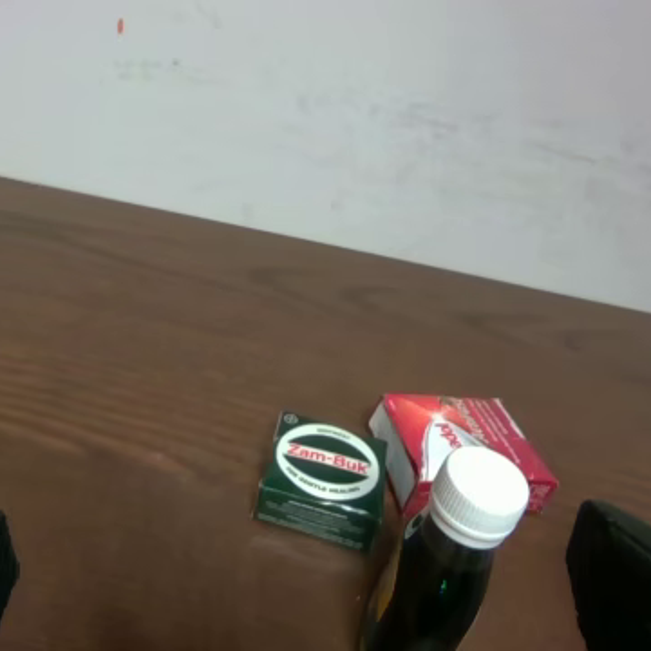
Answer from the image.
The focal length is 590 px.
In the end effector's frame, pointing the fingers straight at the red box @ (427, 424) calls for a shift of 0.086m right and 0.125m down.
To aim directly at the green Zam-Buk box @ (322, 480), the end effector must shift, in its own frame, down.
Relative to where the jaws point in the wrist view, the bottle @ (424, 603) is 0.106m down.
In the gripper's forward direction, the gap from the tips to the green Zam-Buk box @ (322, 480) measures 0.162m.
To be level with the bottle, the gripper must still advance 0.072m.
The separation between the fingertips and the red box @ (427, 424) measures 0.256m.
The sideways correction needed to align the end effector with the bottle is 0.053m right.
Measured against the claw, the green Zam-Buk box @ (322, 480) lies right.
